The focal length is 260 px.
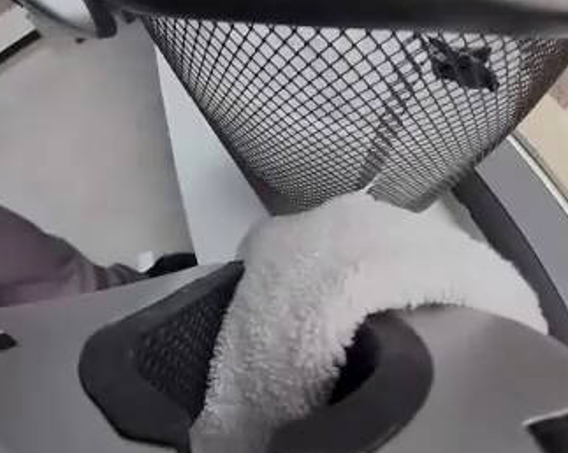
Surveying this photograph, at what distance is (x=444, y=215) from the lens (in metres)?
0.291

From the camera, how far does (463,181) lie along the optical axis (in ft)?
0.886

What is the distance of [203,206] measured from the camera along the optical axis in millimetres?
306

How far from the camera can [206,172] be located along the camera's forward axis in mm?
321

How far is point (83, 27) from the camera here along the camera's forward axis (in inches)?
2.26

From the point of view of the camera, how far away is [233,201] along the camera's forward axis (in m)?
0.307

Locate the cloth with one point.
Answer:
(354, 280)

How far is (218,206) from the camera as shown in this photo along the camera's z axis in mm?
305
